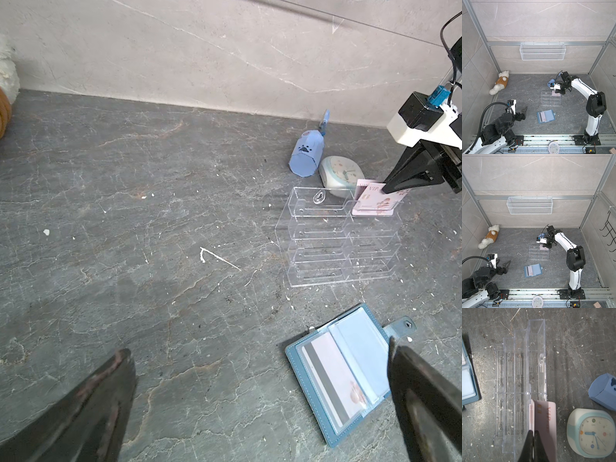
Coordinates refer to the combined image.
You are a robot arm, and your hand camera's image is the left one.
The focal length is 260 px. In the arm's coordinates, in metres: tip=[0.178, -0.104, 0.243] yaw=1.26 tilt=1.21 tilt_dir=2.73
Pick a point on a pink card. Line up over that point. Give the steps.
Pink card: pixel (375, 200)
Going straight down, the gripper lands at: (206, 432)
Gap right in the image ~ 0.232 m
Gap up in the image ~ 0.280 m
Image right, in the arm's axes = (cos(yaw), sin(yaw)) = (cos(1.26), sin(1.26)) = (0.306, 0.952)
Image up, in the arm's axes = (-sin(yaw), cos(yaw)) = (-0.952, 0.306)
Move = gap right * image right + gap up * image up = 0.232 * (0.306, 0.952) + 0.280 * (-0.952, 0.306) = (-0.196, 0.307) m
Target = tip + move = (0.178, -0.104) + (-0.196, 0.307) = (-0.018, 0.203) m
Distance to move = sqrt((-0.196)**2 + 0.307**2) = 0.364 m
Lined up already (within 0.02 m)? 0.364 >= 0.02, so no
